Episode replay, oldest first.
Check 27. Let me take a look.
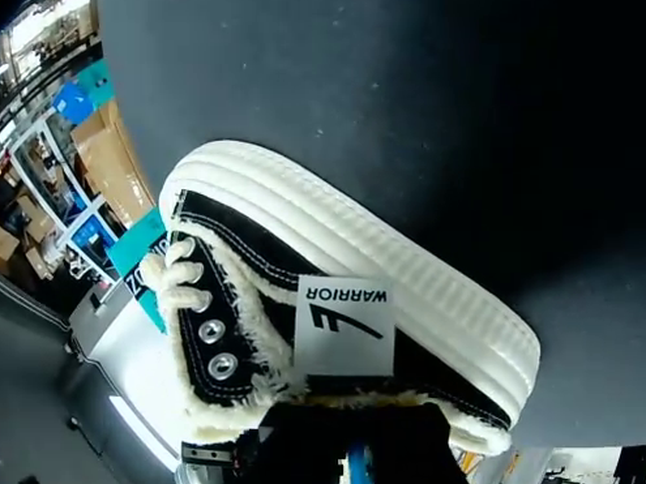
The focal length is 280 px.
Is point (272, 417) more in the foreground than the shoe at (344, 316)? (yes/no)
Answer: Yes.
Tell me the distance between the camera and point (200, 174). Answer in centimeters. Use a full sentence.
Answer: Looking through the camera, point (200, 174) is about 13.2 centimeters away.
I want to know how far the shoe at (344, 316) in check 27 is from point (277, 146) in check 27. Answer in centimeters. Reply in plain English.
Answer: Straight-line distance, the shoe at (344, 316) in check 27 to point (277, 146) in check 27: 8.5 centimeters.
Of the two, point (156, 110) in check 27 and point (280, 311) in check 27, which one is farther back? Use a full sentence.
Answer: Between point (156, 110) in check 27 and point (280, 311) in check 27, the object deeper in the scene is point (156, 110) in check 27.
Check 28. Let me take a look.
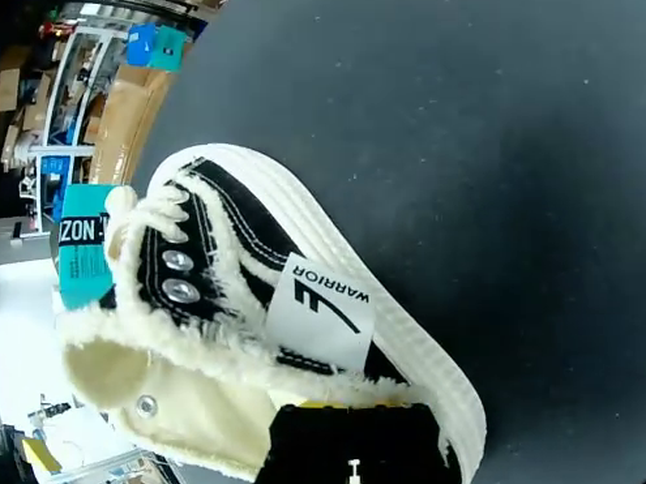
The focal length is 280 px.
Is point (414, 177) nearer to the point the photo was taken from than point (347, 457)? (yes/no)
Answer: No.
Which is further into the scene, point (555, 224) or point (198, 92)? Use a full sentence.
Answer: Of point (555, 224) and point (198, 92), the one sitting further away is point (198, 92).
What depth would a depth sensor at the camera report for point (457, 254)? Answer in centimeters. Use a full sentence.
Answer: In camera coordinates, point (457, 254) has a depth of 9.9 centimeters.
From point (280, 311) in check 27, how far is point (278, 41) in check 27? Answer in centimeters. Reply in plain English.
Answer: Straight-line distance, point (280, 311) in check 27 to point (278, 41) in check 27: 10.5 centimeters.
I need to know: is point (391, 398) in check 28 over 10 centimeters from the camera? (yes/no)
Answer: No.
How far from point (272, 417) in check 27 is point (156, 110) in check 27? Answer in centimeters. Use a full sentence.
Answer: The distance from point (156, 110) in check 27 to point (272, 417) in check 27 is 25.8 centimeters.
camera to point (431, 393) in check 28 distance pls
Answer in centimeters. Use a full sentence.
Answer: The camera's distance to point (431, 393) in check 28 comes out to 8.1 centimeters.
